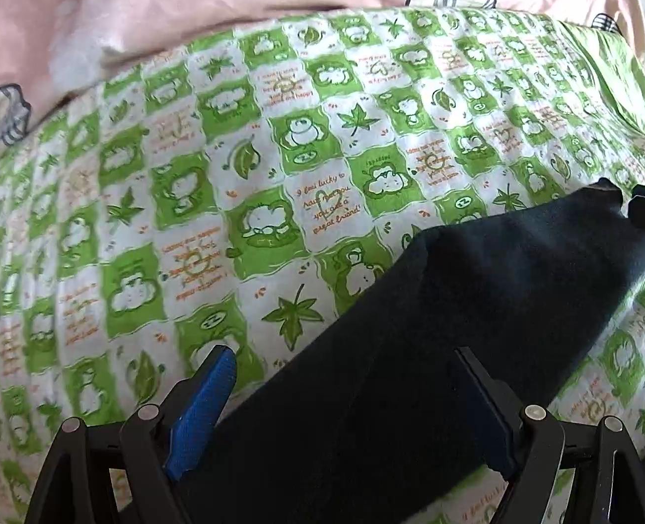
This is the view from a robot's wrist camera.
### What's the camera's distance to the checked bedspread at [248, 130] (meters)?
The distance between the lens and the checked bedspread at [248, 130] is 0.176 meters.

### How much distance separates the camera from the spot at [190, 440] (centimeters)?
The spot at [190, 440] lies at roughly 7.0 centimeters from the camera.

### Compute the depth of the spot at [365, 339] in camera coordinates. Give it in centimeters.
The depth of the spot at [365, 339] is 11.9 centimeters.

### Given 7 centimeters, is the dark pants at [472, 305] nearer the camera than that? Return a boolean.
false

